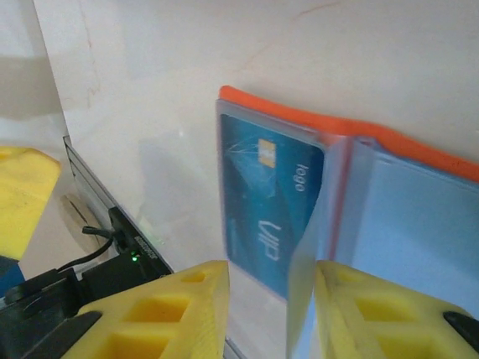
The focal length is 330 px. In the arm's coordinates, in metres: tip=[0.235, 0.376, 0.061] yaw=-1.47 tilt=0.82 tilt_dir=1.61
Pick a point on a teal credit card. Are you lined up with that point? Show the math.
Teal credit card: at (271, 169)
Going straight down, the gripper lands at: (357, 217)
Offset right in the picture ≈ -0.036 m
Offset up in the picture ≈ 0.009 m
Picture right, in the arm's axes = (cos(yaw), sin(yaw)) = (cos(-1.47), sin(-1.47)) = (0.101, -0.995)
Picture up, in the arm's axes = (-sin(yaw), cos(yaw)) = (0.995, 0.101)
Move = offset right · picture right + offset up · picture up = -0.036 · (0.101, -0.995) + 0.009 · (0.995, 0.101) = (0.005, 0.037) m
New position = tip + move = (0.235, 0.376) + (0.005, 0.037) = (0.240, 0.413) m
Distance to move = √(0.005² + 0.037²) = 0.037 m
Lined up (within 0.02 m)? 0.037 ≥ 0.02, so no
